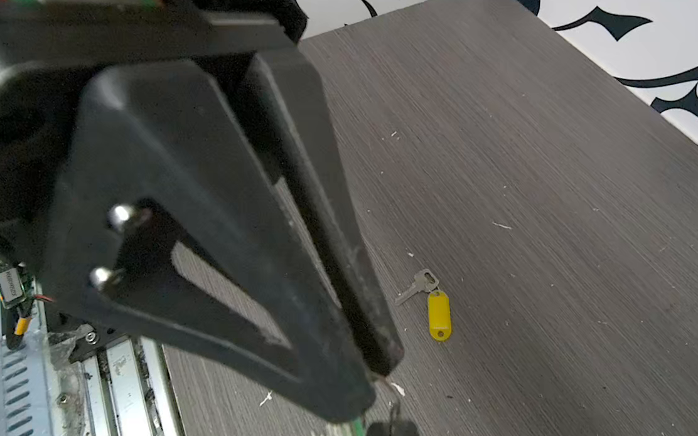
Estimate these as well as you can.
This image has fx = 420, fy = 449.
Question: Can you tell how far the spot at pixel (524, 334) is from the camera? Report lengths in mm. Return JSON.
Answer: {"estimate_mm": 415}

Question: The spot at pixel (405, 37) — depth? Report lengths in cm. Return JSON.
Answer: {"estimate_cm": 69.5}

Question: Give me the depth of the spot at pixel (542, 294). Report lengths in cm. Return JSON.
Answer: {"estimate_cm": 43.7}

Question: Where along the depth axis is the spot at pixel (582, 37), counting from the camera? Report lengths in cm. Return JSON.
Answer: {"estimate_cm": 68.6}

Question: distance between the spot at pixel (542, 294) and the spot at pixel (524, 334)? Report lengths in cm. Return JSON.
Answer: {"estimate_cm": 5.0}

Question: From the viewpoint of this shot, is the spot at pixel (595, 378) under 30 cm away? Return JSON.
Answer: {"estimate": false}

